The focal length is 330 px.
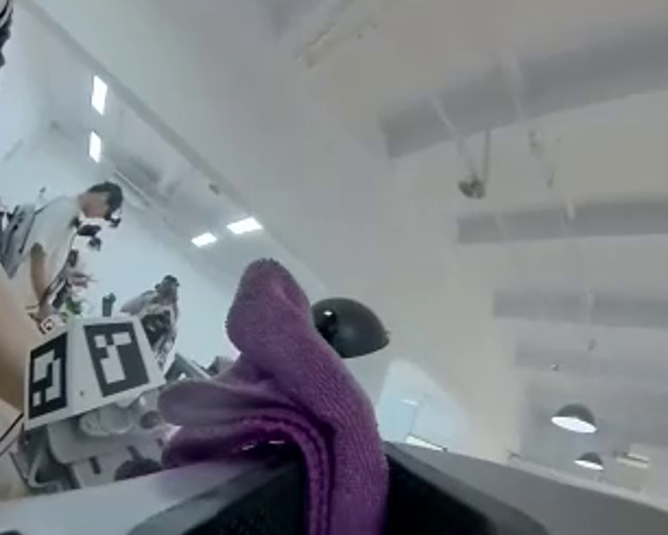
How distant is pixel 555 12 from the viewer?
1631 mm

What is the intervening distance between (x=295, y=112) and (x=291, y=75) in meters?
0.34

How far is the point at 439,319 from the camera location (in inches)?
170.37

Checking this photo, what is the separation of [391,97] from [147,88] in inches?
80.21

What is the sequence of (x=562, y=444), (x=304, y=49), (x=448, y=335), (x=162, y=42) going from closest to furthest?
(x=162, y=42) → (x=304, y=49) → (x=448, y=335) → (x=562, y=444)

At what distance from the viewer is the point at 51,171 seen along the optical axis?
5836 millimetres

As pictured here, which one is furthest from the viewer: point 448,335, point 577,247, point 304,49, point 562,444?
point 562,444

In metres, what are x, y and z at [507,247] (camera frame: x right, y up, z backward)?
(2.166, 0.263, -3.833)

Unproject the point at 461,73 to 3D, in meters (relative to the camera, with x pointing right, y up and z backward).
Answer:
(1.009, 1.572, -2.351)

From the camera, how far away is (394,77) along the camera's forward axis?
264.1 centimetres

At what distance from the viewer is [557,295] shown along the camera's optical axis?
4046 mm

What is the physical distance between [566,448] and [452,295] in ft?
15.99

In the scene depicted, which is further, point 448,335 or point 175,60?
point 448,335

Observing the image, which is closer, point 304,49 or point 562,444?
point 304,49

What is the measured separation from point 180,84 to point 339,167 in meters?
1.57

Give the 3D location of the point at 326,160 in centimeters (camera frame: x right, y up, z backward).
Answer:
(-7.4, 100.6, -303.5)

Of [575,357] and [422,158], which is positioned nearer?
[422,158]

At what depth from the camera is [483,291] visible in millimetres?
4785

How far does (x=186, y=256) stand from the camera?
6918mm

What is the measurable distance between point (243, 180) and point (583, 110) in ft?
8.80

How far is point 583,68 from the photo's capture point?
182.6cm

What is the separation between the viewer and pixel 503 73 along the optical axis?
2165 mm

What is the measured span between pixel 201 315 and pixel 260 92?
17.744ft
